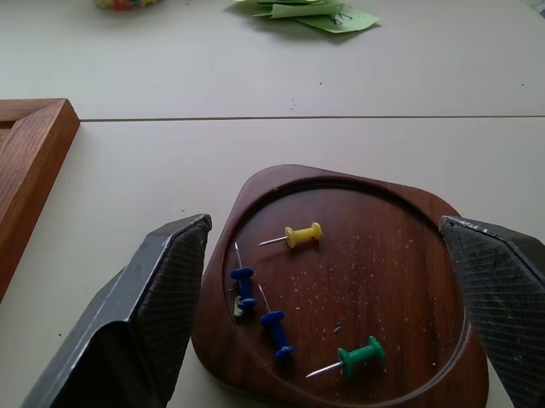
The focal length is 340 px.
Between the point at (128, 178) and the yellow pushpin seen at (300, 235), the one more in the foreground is the yellow pushpin seen at (300, 235).
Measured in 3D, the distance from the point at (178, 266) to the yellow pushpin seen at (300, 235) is 2.7 inches.
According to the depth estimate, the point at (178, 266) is 3.0 inches from the camera.
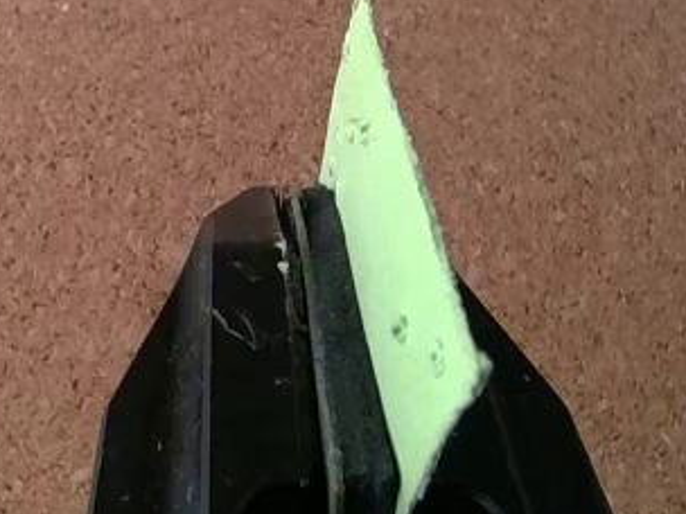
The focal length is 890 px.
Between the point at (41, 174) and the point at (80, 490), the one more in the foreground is the point at (80, 490).
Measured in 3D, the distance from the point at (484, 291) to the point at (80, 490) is 3.4 inches.
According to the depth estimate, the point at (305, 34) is 8.3 inches from the camera.
